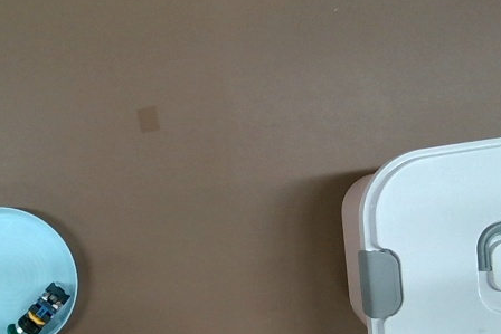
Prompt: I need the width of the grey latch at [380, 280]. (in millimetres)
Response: 36 mm, roughly.

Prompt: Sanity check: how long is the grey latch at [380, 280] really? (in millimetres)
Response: I'd guess 64 mm.

